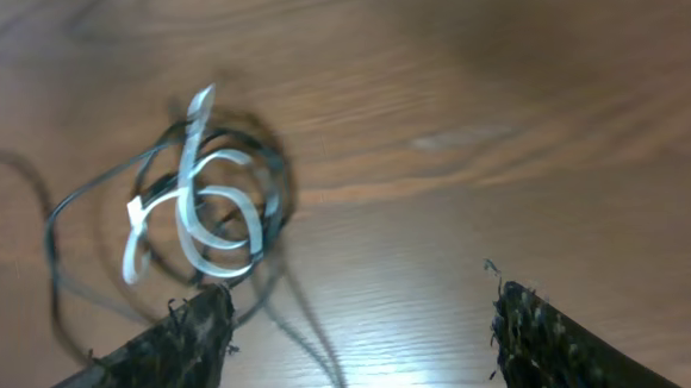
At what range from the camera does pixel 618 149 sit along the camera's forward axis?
0.998 feet

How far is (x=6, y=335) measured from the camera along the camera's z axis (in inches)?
16.74

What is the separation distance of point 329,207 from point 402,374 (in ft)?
0.518

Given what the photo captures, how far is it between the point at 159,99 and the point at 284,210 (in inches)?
7.06

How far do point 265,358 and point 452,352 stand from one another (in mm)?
169

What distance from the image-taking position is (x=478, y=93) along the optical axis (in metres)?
0.331

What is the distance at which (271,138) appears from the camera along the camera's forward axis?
0.371m

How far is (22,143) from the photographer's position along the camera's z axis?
0.435 metres

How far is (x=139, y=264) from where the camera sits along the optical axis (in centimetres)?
39.4

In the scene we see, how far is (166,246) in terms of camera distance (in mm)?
389

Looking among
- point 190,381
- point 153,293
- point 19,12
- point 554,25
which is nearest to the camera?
point 190,381

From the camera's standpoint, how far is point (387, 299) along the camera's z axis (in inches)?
13.36

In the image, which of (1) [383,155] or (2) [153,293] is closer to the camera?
(1) [383,155]

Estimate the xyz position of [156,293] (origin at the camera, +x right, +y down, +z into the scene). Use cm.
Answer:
(-18.7, 9.9, 38.9)

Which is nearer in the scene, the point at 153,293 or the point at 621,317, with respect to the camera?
the point at 621,317

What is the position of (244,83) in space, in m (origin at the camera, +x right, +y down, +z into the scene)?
(-0.099, -0.108, 0.380)

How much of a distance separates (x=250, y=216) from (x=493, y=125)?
0.235 m

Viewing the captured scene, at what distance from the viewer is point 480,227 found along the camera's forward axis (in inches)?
12.80

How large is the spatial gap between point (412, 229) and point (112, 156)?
0.319 m

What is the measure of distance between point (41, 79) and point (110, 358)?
0.496 metres

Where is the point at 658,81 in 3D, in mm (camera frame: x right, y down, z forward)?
(252, -91, 300)

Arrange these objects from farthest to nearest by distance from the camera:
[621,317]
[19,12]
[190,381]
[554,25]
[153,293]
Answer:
[19,12] > [153,293] > [554,25] > [621,317] > [190,381]
